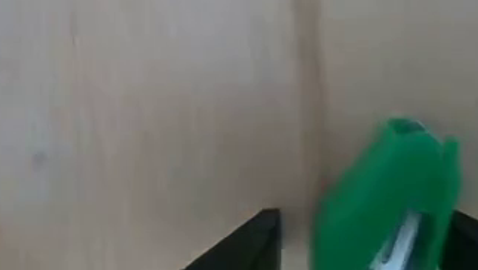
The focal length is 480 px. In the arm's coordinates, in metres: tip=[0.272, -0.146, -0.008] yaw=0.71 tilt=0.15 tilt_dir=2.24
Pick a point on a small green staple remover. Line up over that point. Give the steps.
Small green staple remover: pixel (391, 187)
Spot straight below the gripper: (357, 225)
Offset right in the image ≈ 0.005 m
Offset up in the image ≈ 0.012 m
Image right, in the arm's axes = (cos(yaw), sin(yaw)) = (cos(0.71), sin(0.71)) = (0.758, 0.652)
Image up, in the arm's axes = (-sin(yaw), cos(yaw)) = (-0.652, 0.758)
Move = offset right × image right + offset up × image up = 0.005 × (0.758, 0.652) + 0.012 × (-0.652, 0.758) = (-0.004, 0.012) m
Target = tip + move = (0.272, -0.146) + (-0.004, 0.012) = (0.268, -0.134) m
Distance to move = √((-0.004)² + 0.012²) = 0.013 m
Lined up to begin with (within 0.02 m)? 0.013 < 0.02, so yes
